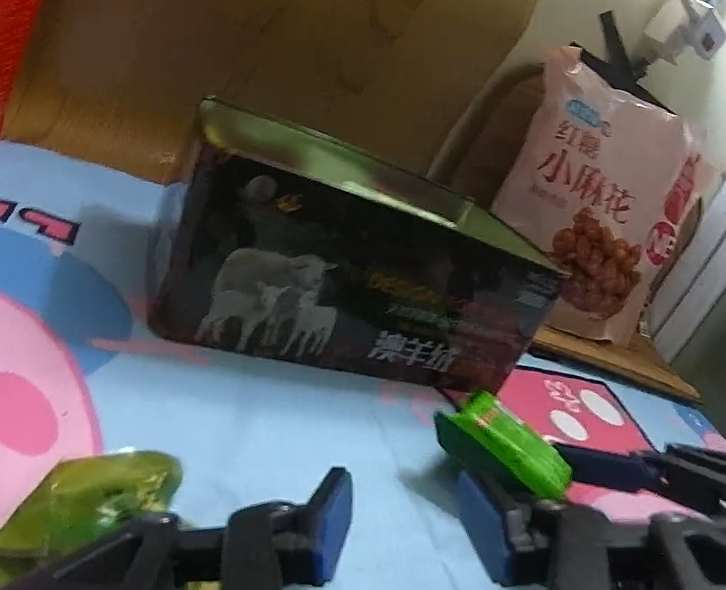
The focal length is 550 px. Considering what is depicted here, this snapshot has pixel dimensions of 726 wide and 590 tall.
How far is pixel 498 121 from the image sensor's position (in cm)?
45.9

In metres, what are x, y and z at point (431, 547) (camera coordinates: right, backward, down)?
(0.023, -0.178, 0.089)

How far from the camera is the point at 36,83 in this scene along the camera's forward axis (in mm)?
329

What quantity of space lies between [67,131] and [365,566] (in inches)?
14.29

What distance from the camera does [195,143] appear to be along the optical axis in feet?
0.698

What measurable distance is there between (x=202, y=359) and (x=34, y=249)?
0.102 meters

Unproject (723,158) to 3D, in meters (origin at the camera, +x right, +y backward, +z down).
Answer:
(0.449, -0.571, -0.187)

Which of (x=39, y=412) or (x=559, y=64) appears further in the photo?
(x=559, y=64)

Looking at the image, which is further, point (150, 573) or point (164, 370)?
point (164, 370)

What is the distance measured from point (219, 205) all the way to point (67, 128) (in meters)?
0.251

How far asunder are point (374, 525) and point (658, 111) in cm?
44.6

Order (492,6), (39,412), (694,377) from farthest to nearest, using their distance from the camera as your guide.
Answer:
1. (694,377)
2. (492,6)
3. (39,412)

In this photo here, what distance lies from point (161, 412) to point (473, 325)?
0.512ft

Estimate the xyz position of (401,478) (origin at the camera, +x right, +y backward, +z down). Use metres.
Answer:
(0.014, -0.205, 0.072)

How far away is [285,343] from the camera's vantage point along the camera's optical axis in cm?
23.6

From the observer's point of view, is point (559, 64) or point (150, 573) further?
point (559, 64)

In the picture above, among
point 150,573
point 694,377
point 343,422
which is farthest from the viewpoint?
point 694,377

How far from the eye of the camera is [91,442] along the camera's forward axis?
0.499ft

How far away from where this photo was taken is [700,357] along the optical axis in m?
0.590

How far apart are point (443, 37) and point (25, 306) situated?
13.81 inches

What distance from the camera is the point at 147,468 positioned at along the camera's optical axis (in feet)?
0.461

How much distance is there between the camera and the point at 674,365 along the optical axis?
61.5 centimetres

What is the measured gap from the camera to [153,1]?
0.330 metres
